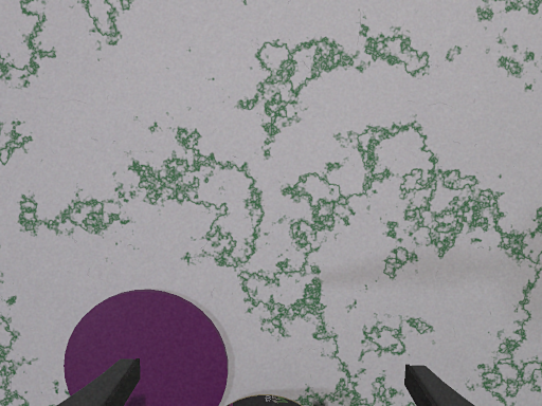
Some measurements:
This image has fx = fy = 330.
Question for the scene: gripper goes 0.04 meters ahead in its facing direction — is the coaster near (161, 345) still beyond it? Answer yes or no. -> Yes
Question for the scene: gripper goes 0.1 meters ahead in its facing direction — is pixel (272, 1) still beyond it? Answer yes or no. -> No
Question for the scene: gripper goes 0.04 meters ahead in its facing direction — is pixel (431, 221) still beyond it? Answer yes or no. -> Yes
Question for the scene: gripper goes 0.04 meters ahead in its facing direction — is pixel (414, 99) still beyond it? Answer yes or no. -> Yes
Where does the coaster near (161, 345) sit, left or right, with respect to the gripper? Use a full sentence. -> The lateral correction needed for the coaster near (161, 345) is to the left.
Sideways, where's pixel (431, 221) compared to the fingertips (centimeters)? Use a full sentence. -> Measured sideways from the fingers, the position of pixel (431, 221) is 9.7 centimeters right.
